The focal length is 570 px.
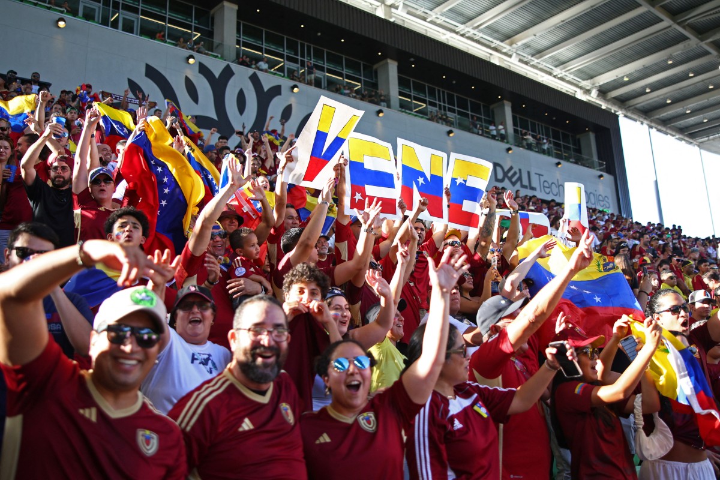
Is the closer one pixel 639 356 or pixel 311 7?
pixel 639 356

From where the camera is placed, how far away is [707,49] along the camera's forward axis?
27.8 meters

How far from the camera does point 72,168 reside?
625 cm

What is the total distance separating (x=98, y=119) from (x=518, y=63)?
25731mm

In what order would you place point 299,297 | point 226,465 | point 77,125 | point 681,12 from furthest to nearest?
point 681,12, point 77,125, point 299,297, point 226,465

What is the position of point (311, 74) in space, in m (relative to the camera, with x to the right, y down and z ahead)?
(-1.67, -5.68, 19.44)

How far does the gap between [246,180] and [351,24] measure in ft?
56.9

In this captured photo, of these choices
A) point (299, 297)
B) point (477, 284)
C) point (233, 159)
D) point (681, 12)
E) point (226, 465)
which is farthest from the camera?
point (681, 12)

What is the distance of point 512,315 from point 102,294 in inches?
104

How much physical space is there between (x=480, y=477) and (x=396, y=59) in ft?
69.4

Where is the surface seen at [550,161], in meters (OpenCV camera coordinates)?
(8.97, -3.72, 26.75)

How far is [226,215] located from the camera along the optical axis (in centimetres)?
509

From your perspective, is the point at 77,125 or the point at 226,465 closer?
the point at 226,465

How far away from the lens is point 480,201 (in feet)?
22.0

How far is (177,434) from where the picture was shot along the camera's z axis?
6.86 ft

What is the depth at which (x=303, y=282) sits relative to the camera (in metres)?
3.27

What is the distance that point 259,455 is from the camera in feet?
7.27

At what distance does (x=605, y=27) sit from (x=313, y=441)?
2714 centimetres

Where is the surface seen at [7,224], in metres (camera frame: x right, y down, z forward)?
(-2.97, -0.13, 4.78)

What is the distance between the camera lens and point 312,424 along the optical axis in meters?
2.57

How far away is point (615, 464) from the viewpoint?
3.40m

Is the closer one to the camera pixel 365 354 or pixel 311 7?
pixel 365 354

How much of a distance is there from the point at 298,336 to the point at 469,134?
21730 millimetres
